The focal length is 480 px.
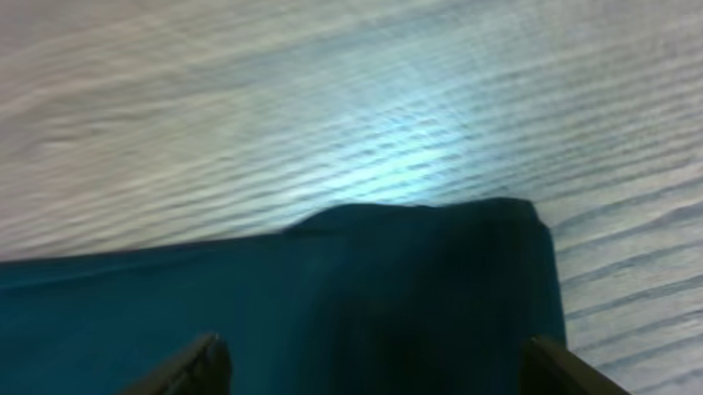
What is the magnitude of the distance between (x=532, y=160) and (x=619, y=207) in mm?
35

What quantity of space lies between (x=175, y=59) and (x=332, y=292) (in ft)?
0.376

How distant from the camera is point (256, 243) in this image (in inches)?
7.39

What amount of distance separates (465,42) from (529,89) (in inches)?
1.17

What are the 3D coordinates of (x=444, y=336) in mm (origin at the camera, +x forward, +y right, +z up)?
(173, 34, -50)

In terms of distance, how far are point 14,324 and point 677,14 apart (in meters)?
0.286

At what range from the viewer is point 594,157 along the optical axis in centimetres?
16.8

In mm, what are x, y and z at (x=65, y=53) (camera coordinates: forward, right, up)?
(208, -123, 62)

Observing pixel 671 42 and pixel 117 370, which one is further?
pixel 117 370

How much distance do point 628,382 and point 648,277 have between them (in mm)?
37

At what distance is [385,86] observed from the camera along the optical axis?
0.601 feet

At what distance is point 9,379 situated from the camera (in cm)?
20.3

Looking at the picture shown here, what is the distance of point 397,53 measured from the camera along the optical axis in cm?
18.3

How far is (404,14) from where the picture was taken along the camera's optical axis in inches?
7.22

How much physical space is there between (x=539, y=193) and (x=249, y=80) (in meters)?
0.120

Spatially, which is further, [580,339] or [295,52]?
[295,52]

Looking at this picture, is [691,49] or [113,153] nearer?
[691,49]

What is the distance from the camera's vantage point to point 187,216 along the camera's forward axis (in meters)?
0.195

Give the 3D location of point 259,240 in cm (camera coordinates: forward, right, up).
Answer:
(18.8, -3.5, -1.6)

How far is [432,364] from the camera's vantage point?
17.3cm

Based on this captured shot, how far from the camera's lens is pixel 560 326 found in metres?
0.167
